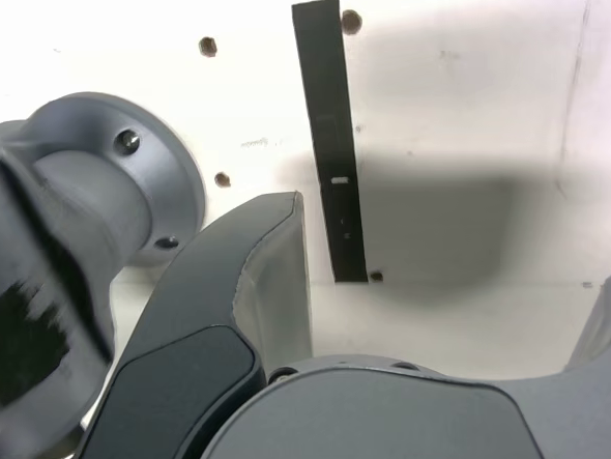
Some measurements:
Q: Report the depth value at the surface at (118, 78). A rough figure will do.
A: Approximately 197 millimeters
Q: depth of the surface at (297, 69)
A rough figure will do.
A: Approximately 181 millimeters
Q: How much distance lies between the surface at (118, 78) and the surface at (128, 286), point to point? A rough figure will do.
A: Approximately 144 millimeters
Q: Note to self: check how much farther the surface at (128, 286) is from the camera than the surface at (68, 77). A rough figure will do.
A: Approximately 78 millimeters
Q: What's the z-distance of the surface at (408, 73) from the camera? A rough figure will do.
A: Approximately 175 millimeters
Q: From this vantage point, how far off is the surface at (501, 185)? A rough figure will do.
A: Approximately 195 millimeters
